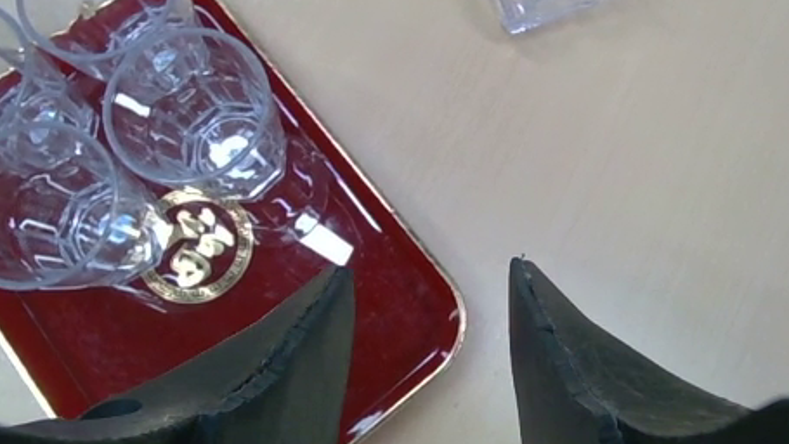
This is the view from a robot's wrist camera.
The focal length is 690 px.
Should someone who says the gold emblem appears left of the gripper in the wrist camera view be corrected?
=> no
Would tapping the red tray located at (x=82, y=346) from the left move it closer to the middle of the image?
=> yes
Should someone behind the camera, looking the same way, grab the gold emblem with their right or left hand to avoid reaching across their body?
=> left
